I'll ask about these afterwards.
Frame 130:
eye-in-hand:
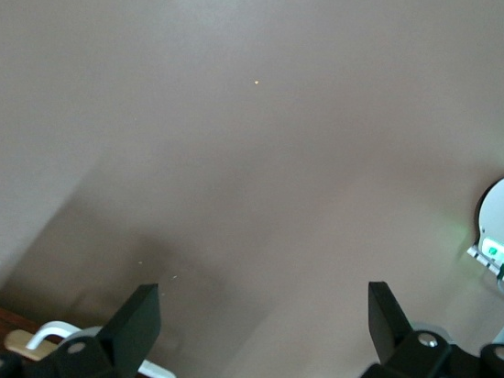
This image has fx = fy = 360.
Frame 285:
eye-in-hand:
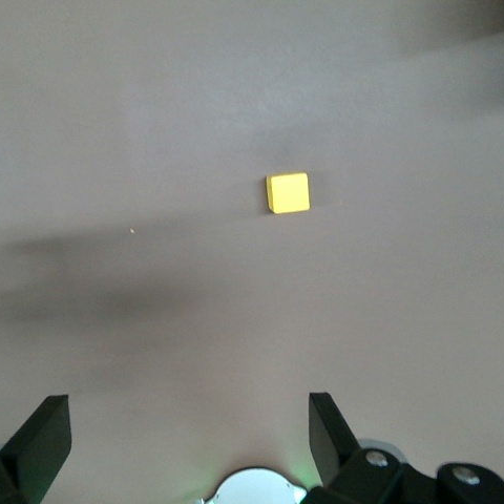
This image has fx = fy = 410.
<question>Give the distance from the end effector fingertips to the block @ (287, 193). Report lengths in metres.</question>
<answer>0.425 metres</answer>
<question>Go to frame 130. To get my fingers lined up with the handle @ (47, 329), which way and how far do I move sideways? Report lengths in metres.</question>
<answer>left 0.237 metres</answer>
